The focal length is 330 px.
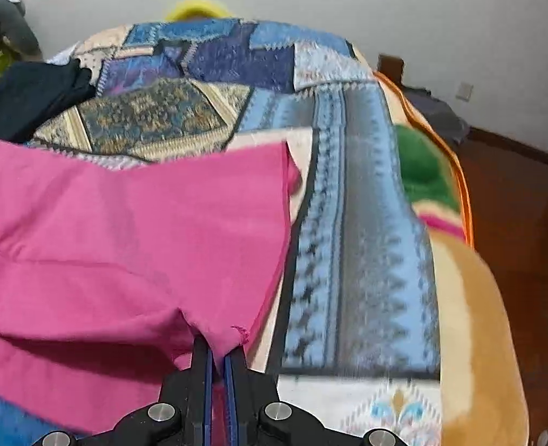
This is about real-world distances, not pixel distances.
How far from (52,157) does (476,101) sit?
1.821 m

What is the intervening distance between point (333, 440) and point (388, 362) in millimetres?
90

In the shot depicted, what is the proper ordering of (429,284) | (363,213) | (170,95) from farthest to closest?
(170,95)
(363,213)
(429,284)

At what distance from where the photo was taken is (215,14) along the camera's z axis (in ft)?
4.048

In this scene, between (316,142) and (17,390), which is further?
(316,142)

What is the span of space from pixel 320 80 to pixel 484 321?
38.9 centimetres

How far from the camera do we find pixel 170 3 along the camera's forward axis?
1.198 meters

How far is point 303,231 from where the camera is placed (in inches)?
8.53

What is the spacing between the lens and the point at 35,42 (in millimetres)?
1209

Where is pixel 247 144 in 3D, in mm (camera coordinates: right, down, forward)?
(-26, -85, 353)

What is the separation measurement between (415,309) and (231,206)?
0.413ft

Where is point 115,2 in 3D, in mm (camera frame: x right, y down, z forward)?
(-652, -1049, 1165)

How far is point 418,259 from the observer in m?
0.180

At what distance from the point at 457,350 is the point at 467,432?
0.043 metres

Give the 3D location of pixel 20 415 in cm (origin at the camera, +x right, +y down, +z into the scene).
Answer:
(-10.1, 7.7, 9.0)

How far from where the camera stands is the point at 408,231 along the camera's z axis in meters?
0.196

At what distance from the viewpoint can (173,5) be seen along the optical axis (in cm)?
120.5

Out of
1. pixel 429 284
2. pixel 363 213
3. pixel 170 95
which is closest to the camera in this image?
pixel 429 284

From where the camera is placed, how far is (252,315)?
168 millimetres

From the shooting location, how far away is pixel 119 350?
122 millimetres

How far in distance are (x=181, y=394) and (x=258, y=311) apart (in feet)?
0.312

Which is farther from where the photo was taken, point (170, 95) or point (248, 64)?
point (248, 64)
